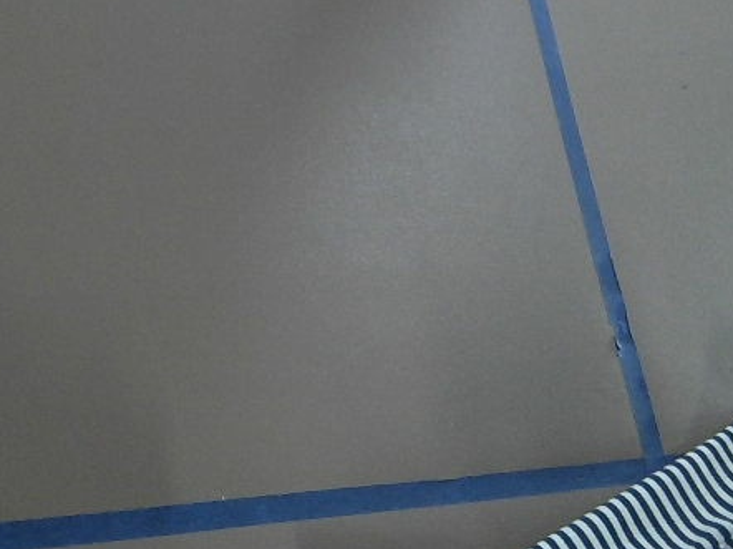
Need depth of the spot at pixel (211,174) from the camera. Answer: approximately 31.3cm
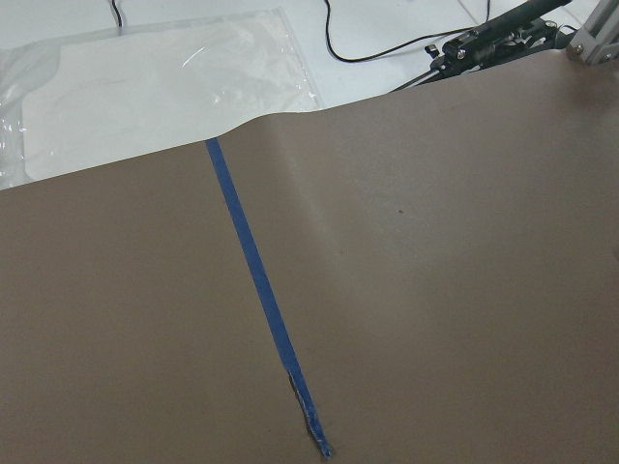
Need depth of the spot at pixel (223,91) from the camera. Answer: approximately 54.2cm
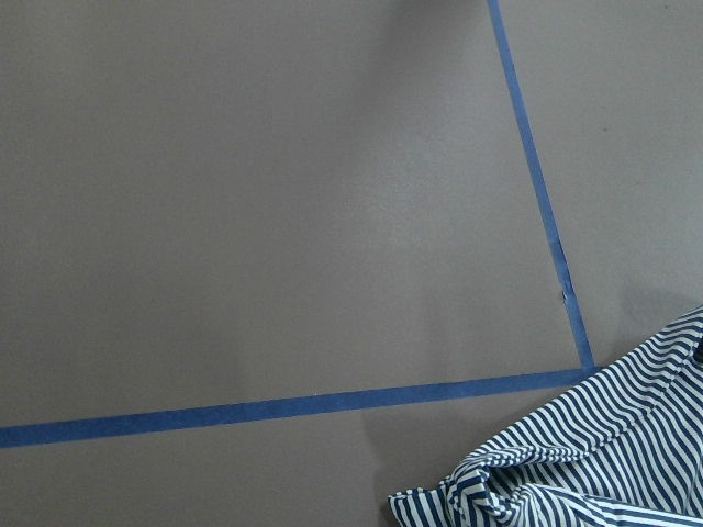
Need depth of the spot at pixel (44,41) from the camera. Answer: approximately 31.8cm
